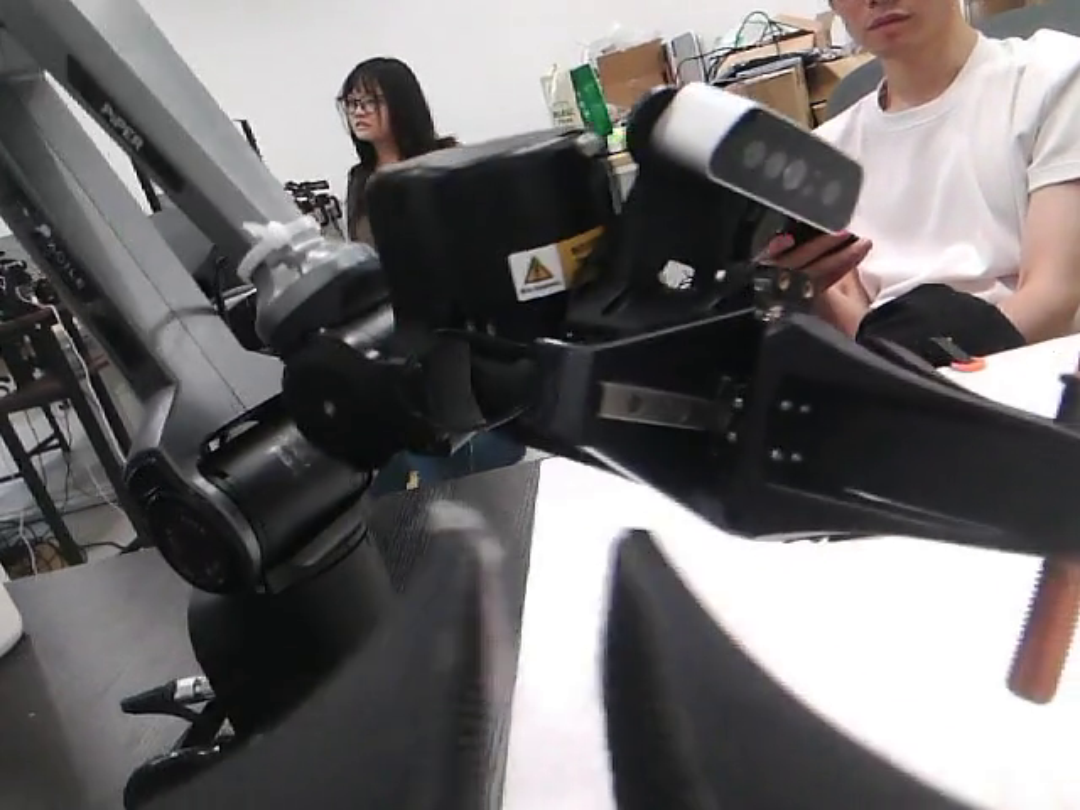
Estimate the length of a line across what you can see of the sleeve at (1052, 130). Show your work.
Physical span ≈ 16.1 cm
Edge pixels: (1052, 37), (1052, 184)
Apparent span = 184 − 37 = 147 px
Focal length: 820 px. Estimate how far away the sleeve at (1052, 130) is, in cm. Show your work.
Depth = focal length × physical span / apparent span = 820 × 16.1 / 147 = 89.8 cm
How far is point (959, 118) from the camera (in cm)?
97.3
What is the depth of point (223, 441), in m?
0.37
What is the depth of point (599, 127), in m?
2.85
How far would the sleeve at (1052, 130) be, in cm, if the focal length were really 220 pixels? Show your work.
Depth = focal length × physical span / apparent span = 220 × 16.1 / 147 = 24.1 cm
